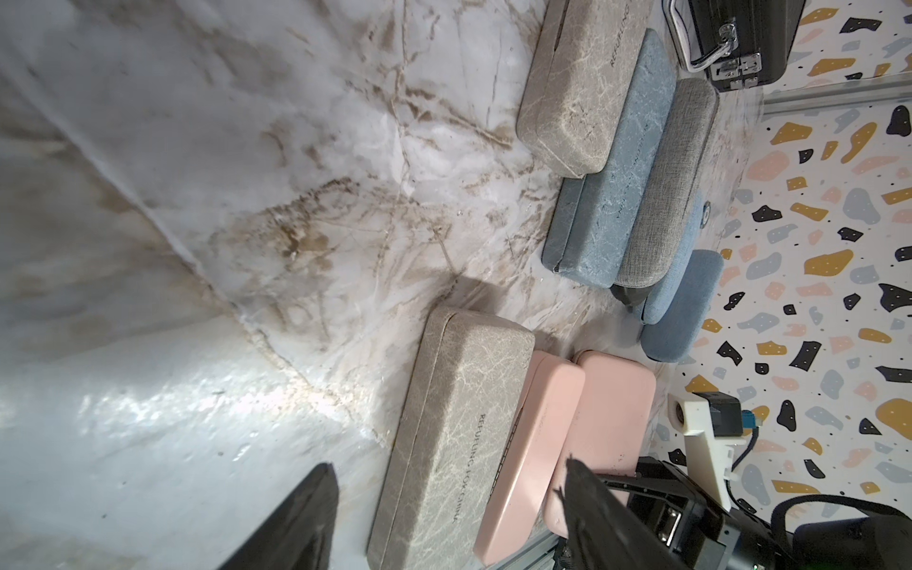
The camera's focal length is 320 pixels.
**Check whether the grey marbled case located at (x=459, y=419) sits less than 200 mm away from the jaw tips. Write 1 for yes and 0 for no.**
1

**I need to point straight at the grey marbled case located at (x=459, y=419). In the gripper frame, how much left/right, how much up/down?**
5 mm to the right; 45 mm down

